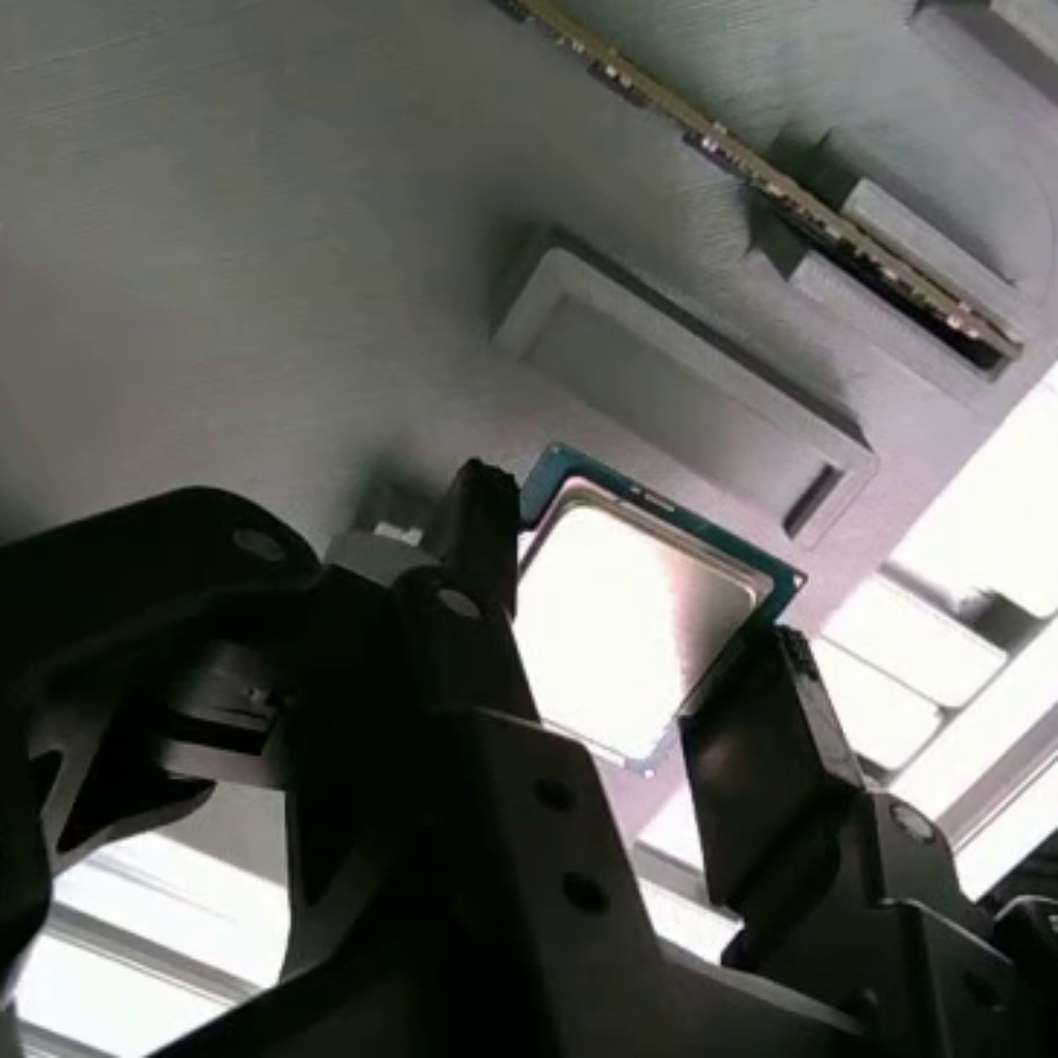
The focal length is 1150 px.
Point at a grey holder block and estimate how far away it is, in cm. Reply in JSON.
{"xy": [661, 373], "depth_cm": 16.2}
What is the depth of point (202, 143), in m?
0.16
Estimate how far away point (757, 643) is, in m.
0.15
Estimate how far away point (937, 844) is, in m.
0.12
